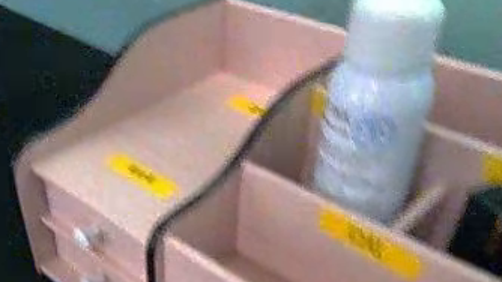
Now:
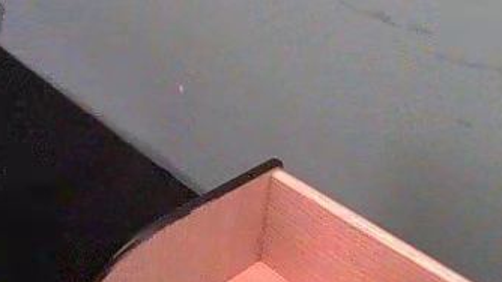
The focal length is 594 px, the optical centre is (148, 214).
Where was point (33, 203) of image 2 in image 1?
[48, 95]
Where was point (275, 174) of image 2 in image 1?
[228, 0]
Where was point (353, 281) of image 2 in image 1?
[280, 58]
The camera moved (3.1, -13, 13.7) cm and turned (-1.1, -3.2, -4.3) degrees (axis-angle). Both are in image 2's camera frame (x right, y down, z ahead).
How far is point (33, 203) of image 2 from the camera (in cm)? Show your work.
In image 1: (48, 95)
Lens distortion: small
Without the rotation = (48, 95) rotated by (1.1, 3.2, 4.3) degrees = (91, 78)
Disparity in y = 78 − 203 = -125 px
Pixels from centre = 78 − 214 = -136 px
Depth = (focal length × move down − pixels from centre × move ahead) / disparity = (594 × (-13) − (-136) × 13.7) / (-125) = (-7722 − (-1863.2)) / (-125) = -5858.8 / (-125) = 46.9 cm
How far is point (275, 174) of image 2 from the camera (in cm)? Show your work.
In image 1: (228, 0)
Lens distortion: small
Without the rotation = (228, 0) rotated by (1.1, 3.2, 4.3) degrees = (279, -7)
Disparity in y = -7 − 174 = -181 px
Pixels from centre = -7 − 214 = -221 px
Depth = (focal length × move down − pixels from centre × move ahead) / disparity = (594 × (-13) − (-221) × 13.7) / (-181) = (-7722 − (-3027.7)) / (-181) = -4694.3 / (-181) = 25.9 cm
